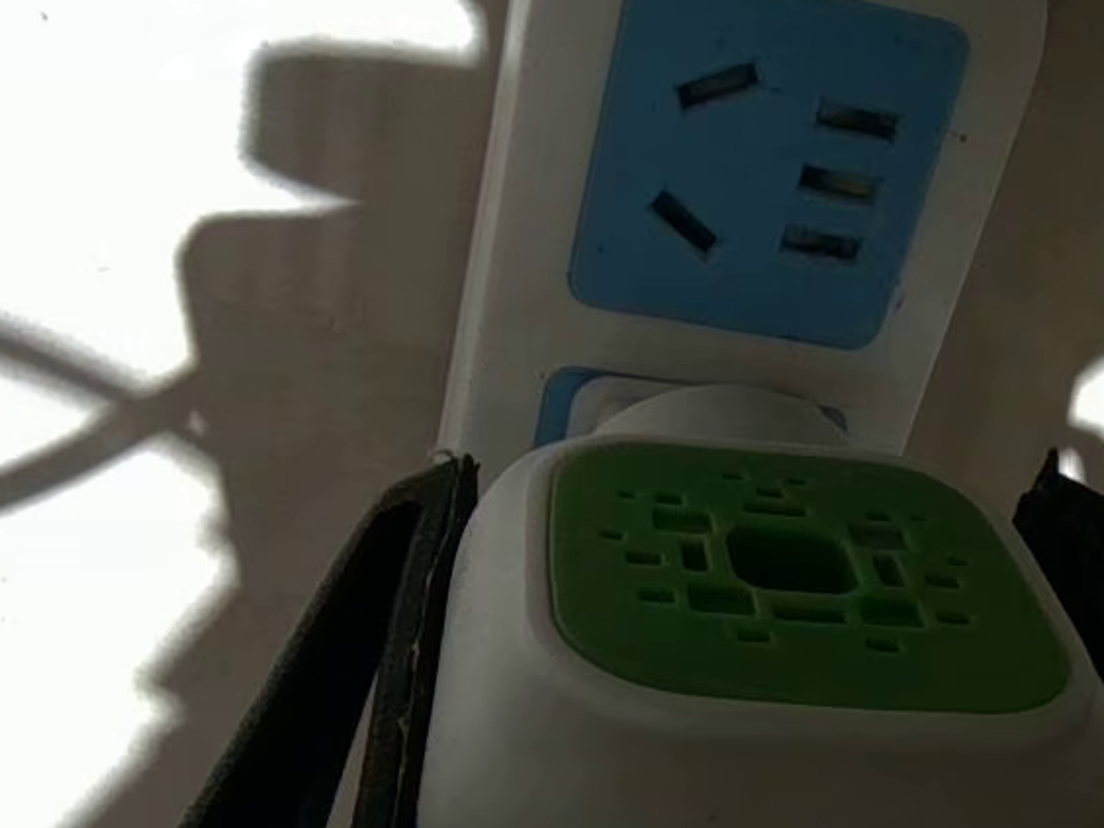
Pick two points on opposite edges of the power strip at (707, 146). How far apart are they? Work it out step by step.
Actual size ≈ 4.8 cm
Edge pixels: (493, 112), (992, 192)
Apparent size = √((992 − 493)² + (192 − 112)²) = 505 px
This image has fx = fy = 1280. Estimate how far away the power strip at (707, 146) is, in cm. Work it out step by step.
Depth = focal length × actual size ÷ apparent size = 1280 × 4.8 ÷ 505 = 12.2 cm
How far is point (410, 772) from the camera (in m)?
0.09
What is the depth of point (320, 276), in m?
0.17
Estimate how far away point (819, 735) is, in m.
0.07
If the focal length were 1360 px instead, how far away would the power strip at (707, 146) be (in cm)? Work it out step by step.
Depth = focal length × actual size ÷ apparent size = 1360 × 4.8 ÷ 505 = 12.9 cm
